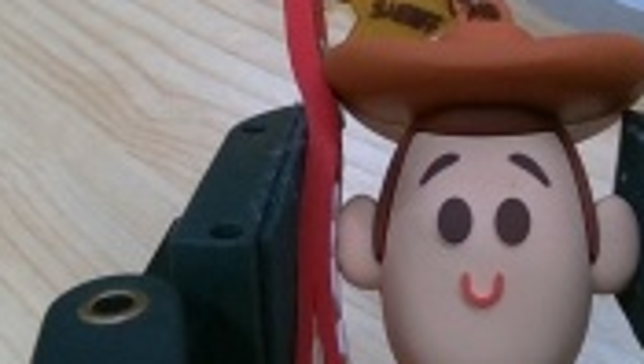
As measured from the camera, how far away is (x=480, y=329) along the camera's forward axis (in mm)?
81

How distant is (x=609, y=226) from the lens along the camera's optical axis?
91 mm

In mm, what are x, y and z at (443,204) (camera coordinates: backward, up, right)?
(-85, -2, 13)

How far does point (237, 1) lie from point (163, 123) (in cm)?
4.4

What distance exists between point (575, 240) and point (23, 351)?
12.8cm

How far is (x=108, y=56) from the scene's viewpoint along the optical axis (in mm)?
218

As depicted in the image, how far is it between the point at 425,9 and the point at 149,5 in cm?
14.5

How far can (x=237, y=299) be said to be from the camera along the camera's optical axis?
0.241ft

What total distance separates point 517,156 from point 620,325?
0.090 m

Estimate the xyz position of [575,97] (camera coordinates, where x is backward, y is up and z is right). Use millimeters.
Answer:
(-84, 9, 28)

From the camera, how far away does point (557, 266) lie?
8.2 centimetres

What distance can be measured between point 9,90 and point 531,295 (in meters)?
0.172

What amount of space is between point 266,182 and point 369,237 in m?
0.015

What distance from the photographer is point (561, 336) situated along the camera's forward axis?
0.269 feet

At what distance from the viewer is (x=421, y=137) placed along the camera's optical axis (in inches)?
3.58

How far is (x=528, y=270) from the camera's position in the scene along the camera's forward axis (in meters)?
0.082

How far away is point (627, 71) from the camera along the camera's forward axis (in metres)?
0.082

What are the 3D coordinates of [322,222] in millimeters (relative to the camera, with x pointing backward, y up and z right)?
(-93, -5, 0)
